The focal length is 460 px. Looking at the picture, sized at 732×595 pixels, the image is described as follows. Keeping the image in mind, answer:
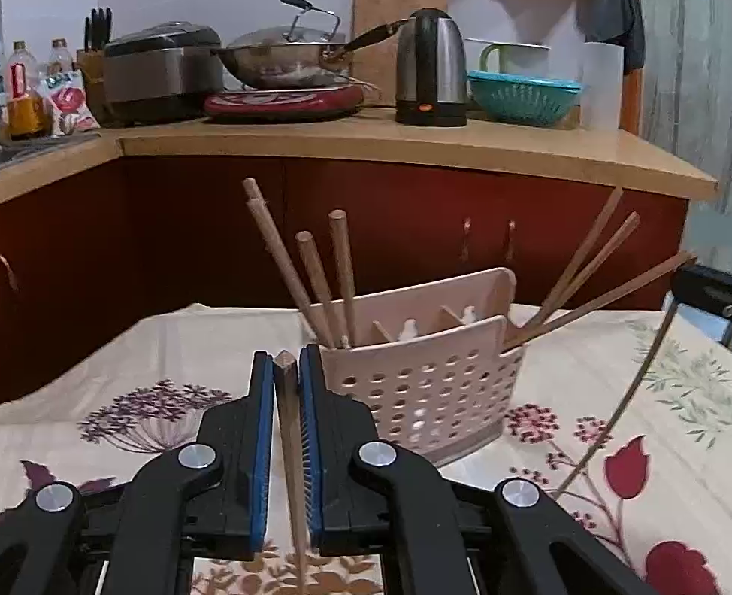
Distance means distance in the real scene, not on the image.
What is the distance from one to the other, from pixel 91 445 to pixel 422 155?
60.9 centimetres

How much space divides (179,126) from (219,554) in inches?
38.21

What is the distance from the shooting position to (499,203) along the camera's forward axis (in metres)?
0.72

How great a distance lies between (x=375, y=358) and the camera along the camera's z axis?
0.959 feet

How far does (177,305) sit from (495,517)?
1011mm

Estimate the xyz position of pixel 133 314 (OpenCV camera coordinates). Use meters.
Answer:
(-0.520, 0.048, 0.947)

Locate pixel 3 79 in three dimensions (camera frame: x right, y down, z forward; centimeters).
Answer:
(-91.8, -55.3, 81.2)

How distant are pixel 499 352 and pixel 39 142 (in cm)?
106.6

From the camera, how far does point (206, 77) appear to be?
956 millimetres

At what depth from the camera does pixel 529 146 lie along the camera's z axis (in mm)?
701

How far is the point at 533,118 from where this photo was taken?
0.93m

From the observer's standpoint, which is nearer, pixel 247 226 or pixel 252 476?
pixel 252 476

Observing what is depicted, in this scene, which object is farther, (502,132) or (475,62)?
(475,62)

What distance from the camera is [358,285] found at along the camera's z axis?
2.767 feet

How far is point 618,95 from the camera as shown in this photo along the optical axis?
0.89 m

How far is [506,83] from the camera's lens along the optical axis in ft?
2.86

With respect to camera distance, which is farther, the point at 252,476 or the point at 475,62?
the point at 475,62

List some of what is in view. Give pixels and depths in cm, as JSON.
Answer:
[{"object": "pale pink perforated utensil basket", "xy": [422, 391], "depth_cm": 32.5}, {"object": "floral tablecloth", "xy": [542, 369], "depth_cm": 50.7}]
